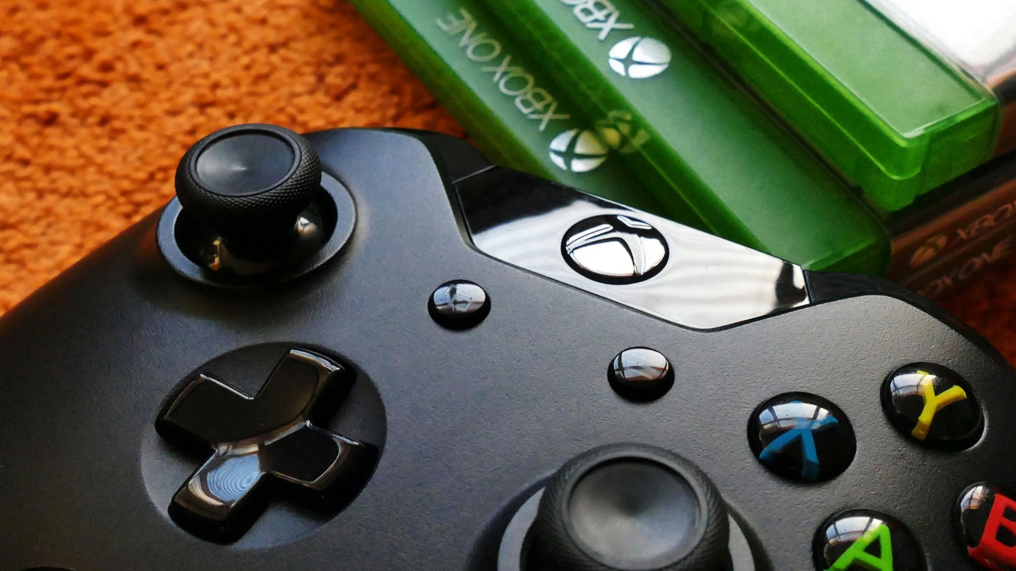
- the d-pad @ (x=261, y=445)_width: 2.3 cm
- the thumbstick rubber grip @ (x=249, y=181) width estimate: 1.6 cm
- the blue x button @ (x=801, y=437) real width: 1.1 cm
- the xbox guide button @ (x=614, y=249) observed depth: 17.1 cm
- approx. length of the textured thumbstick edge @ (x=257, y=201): 1.6 cm
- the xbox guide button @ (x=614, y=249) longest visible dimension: 1.2 cm
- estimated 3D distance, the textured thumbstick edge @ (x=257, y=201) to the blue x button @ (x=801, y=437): 6.3 cm
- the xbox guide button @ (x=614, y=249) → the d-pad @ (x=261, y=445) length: 4.5 cm
